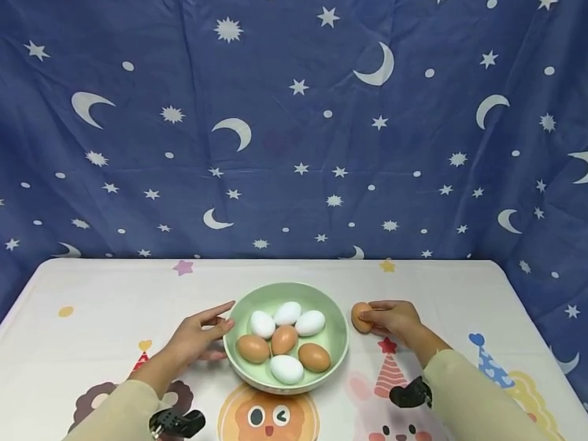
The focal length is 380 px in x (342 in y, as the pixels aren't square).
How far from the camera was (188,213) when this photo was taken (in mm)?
748

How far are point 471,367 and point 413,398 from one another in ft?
0.318

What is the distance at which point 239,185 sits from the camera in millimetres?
683

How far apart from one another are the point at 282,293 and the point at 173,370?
0.826 feet

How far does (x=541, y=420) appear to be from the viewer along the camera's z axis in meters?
0.621

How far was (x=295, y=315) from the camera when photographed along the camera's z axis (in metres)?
0.700

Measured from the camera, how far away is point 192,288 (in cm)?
76.6

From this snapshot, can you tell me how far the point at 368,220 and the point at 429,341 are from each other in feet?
1.018

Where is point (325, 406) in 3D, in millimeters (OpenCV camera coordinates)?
(50, 328, 614)

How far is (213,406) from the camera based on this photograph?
1.997 feet

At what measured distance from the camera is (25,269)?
2.541 ft

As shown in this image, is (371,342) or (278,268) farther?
(278,268)

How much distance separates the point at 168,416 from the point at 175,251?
0.419m

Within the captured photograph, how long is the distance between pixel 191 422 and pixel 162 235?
1.383 feet

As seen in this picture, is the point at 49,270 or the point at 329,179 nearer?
the point at 329,179

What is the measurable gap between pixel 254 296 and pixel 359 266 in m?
0.270

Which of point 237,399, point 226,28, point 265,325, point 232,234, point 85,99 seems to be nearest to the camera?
point 226,28

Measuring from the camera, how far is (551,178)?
651 mm

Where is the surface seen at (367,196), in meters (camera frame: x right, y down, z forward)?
(0.143, -0.053, 0.728)

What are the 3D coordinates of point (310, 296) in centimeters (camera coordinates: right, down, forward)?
(3.0, 15.7, 71.2)

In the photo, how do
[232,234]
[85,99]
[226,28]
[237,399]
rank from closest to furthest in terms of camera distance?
1. [226,28]
2. [85,99]
3. [237,399]
4. [232,234]

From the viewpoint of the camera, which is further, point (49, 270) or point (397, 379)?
point (49, 270)

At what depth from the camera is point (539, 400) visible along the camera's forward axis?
0.639 meters
